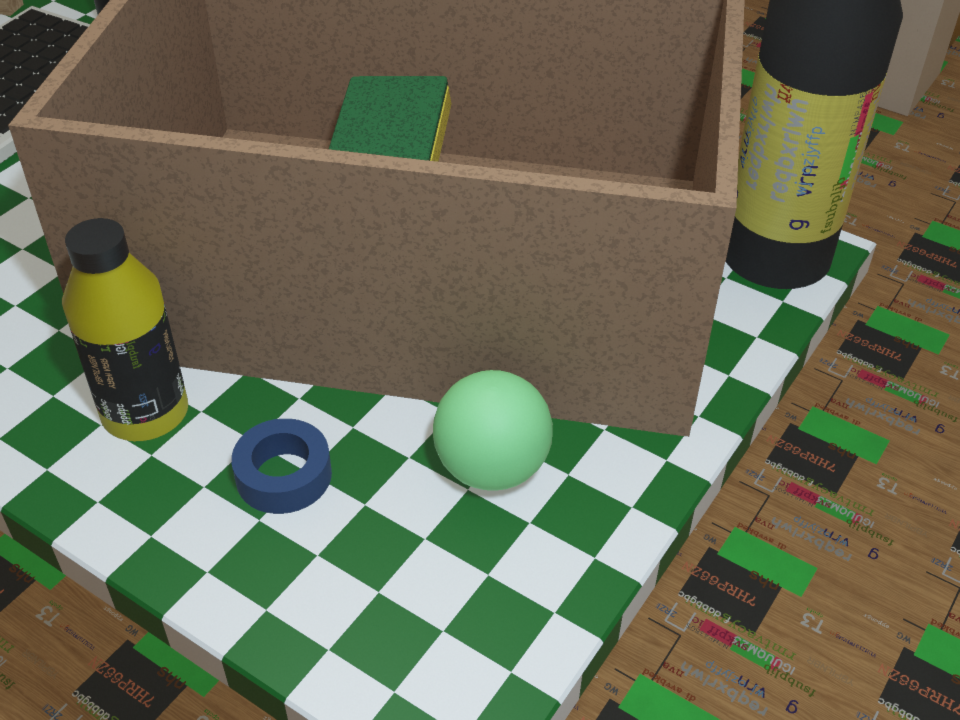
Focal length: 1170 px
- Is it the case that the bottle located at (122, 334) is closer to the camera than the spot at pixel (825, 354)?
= yes
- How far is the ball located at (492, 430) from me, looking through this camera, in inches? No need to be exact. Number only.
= 24
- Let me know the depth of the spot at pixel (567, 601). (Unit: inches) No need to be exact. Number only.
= 24
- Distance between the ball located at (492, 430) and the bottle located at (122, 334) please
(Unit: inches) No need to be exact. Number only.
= 8
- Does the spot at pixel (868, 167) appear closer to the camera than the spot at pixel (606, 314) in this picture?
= no
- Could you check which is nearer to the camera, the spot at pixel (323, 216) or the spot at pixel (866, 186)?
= spot at pixel (323, 216)
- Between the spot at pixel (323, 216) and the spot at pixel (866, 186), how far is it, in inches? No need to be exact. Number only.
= 65
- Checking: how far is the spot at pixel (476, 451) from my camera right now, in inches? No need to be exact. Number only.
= 24
